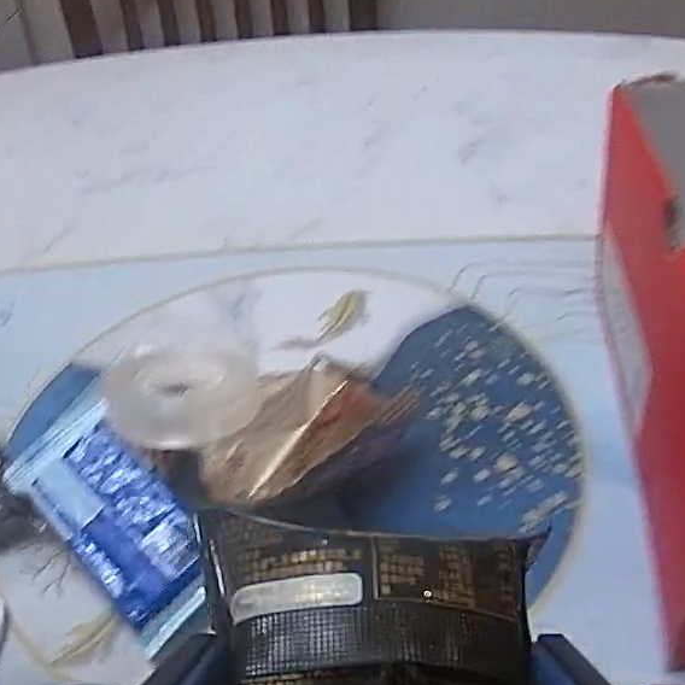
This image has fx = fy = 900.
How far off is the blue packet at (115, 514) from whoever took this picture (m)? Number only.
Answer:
0.297
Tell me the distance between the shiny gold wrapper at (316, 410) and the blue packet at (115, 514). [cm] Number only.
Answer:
7.7
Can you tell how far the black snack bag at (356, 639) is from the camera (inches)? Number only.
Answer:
4.9
